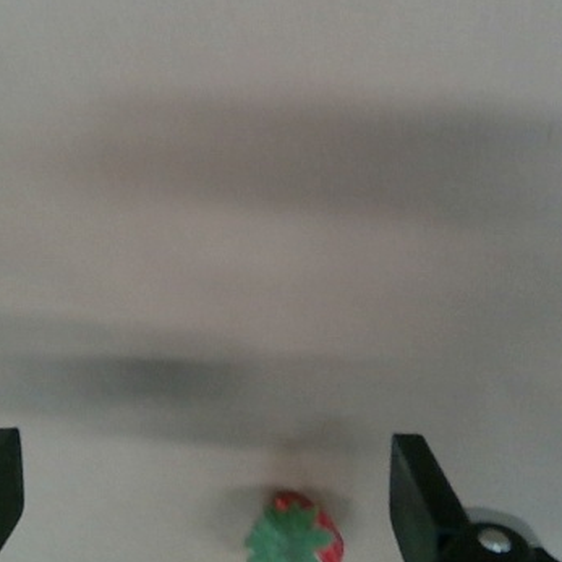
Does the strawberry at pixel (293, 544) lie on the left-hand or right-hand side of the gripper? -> The answer is right.
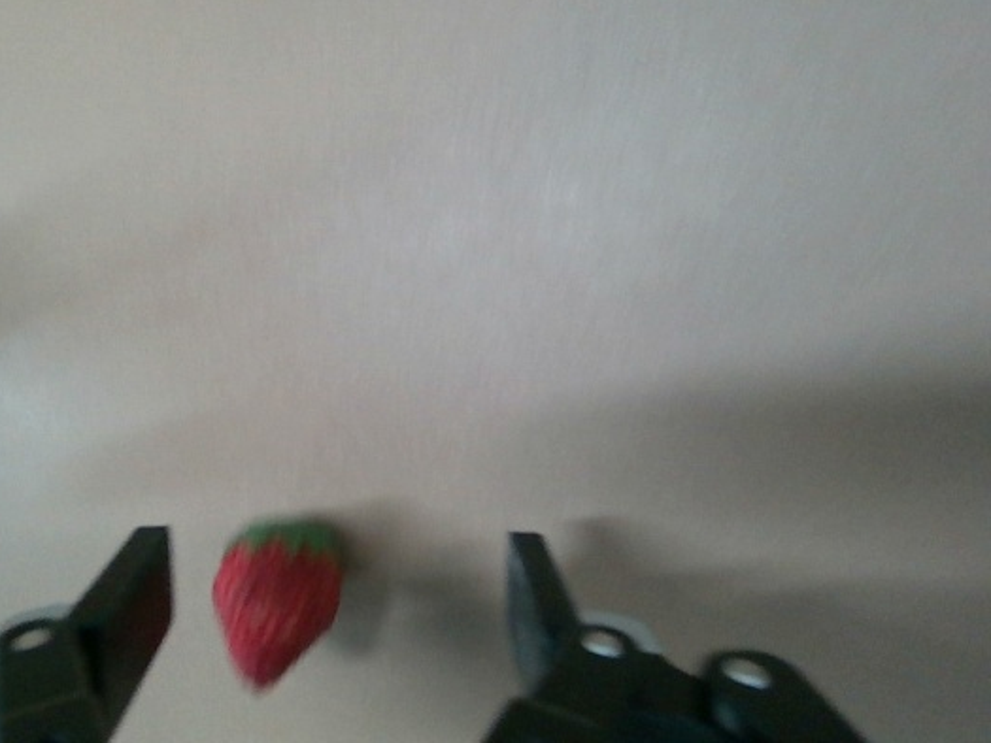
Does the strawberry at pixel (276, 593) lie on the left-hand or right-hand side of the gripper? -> The answer is left.
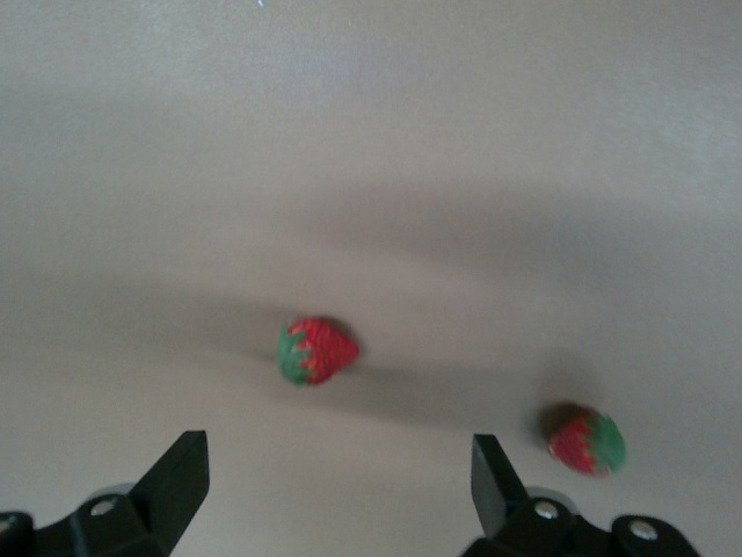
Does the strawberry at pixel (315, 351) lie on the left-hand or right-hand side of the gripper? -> The answer is left.
